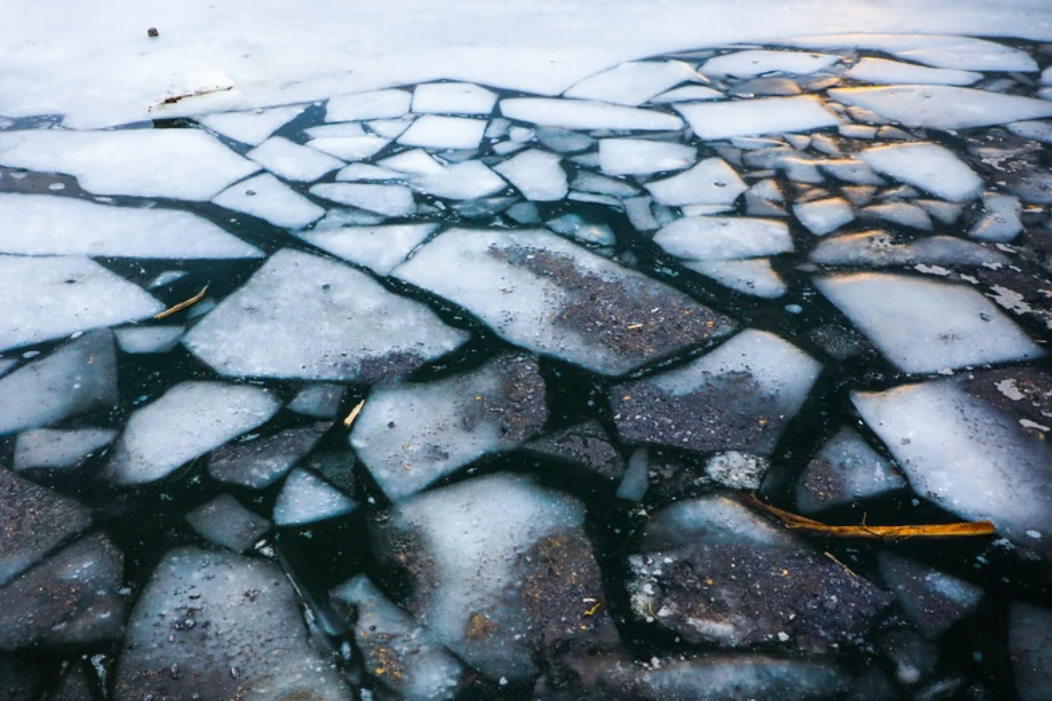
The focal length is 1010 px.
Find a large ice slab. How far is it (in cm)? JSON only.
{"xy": [560, 299], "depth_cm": 185.1}
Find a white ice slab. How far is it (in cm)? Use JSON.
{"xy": [317, 326], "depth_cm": 178.5}
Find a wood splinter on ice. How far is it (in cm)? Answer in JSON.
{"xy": [873, 529], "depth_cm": 142.3}
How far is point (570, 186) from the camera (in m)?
2.228
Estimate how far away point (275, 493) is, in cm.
147.4
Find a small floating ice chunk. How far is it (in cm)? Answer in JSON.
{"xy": [927, 321], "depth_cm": 179.7}
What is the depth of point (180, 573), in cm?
137.7
